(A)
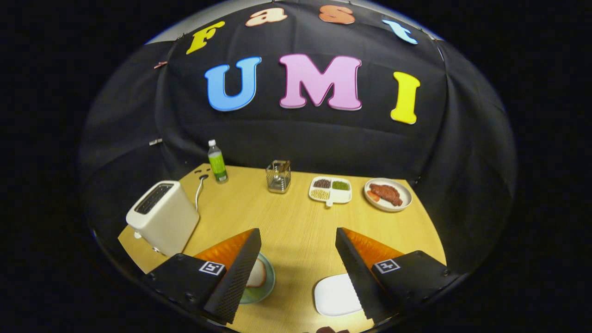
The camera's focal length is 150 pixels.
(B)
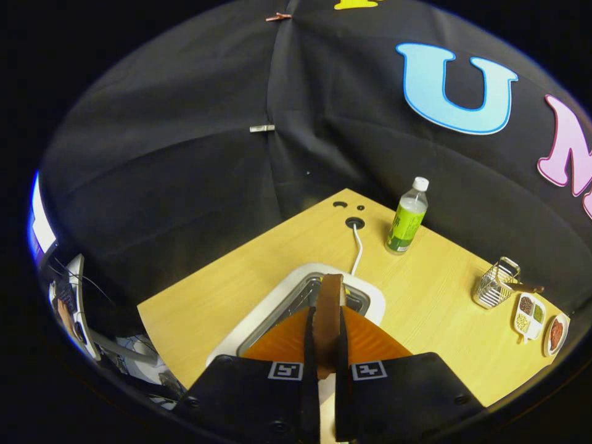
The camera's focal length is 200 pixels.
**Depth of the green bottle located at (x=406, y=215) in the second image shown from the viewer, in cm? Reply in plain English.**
That's 37.9 cm.

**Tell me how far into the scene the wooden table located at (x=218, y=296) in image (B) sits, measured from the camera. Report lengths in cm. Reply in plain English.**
Somewhere near 36.4 cm.

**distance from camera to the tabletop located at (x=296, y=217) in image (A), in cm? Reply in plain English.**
Around 44.5 cm.

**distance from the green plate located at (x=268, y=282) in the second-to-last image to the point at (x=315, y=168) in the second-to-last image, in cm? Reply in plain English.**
Around 61.4 cm, point to point.

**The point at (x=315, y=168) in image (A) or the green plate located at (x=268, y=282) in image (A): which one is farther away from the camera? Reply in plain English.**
The point at (x=315, y=168) in image (A) is further away.

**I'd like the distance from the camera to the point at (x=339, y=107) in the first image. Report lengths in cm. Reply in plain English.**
The point at (x=339, y=107) in the first image sits about 58.8 cm away.

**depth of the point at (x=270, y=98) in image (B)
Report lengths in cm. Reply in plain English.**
Looks like 65.6 cm.

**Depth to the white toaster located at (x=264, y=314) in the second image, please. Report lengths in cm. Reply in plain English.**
That's 18.7 cm.

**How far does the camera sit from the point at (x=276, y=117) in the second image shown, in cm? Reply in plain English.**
I'd estimate 70.4 cm.

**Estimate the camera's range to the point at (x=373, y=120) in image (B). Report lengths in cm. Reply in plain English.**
Around 51.7 cm.

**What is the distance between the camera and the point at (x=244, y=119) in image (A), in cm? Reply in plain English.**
67.1 cm, roughly.

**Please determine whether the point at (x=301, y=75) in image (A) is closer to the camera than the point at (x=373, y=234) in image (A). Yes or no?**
no

